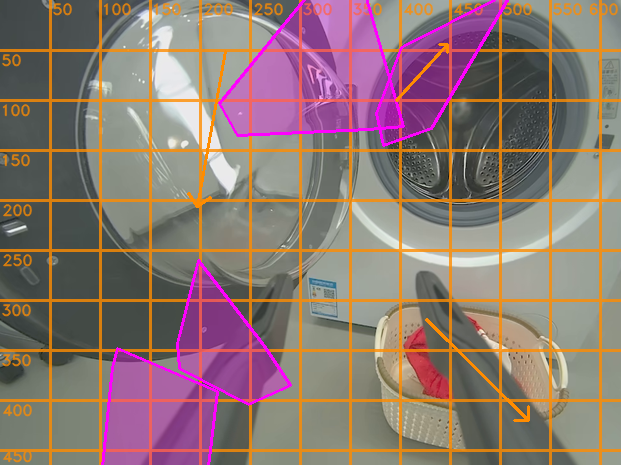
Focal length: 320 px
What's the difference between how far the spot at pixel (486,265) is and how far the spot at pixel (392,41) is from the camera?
79 mm
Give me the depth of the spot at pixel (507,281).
554 mm
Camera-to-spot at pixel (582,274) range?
493 mm
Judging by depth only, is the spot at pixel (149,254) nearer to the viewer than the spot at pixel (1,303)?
no
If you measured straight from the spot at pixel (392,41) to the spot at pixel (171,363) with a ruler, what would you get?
622 mm
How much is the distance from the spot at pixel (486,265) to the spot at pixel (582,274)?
163 mm
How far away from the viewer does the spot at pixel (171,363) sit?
540 mm
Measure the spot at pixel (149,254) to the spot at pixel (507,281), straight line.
581 mm
